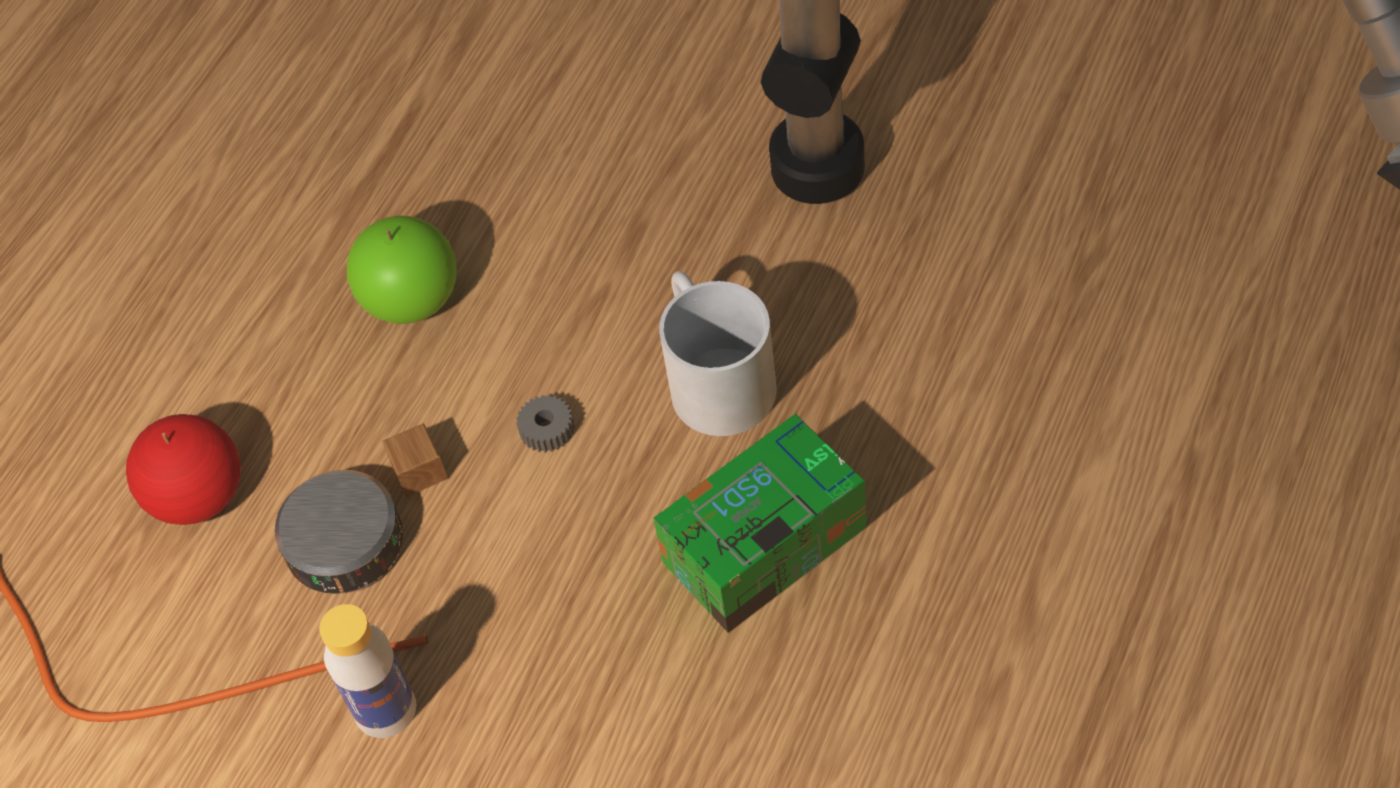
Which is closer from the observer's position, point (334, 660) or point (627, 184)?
point (334, 660)

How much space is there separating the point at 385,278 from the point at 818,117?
1.117ft

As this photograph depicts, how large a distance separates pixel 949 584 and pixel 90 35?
894 mm

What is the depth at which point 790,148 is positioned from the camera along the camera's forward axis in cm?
158.5

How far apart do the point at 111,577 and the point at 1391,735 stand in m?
0.876

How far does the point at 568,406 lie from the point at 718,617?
0.204 metres

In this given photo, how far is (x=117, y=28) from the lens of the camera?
1774 mm

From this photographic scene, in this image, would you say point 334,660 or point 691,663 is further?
point 691,663

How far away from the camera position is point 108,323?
159.7 centimetres

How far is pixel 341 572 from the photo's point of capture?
4.657 feet

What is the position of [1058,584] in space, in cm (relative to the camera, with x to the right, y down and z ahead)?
(24.2, 12.9, 140.1)

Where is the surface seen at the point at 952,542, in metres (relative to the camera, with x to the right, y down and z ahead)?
(0.174, 0.102, 1.426)

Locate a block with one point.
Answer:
(415, 459)

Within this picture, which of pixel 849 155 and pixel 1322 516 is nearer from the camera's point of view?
pixel 1322 516

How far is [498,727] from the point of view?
1.379 metres

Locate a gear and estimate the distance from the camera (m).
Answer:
(549,432), 1.488 m

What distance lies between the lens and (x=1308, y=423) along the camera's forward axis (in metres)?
1.453

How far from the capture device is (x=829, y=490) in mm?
1383

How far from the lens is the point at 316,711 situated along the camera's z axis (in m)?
1.398
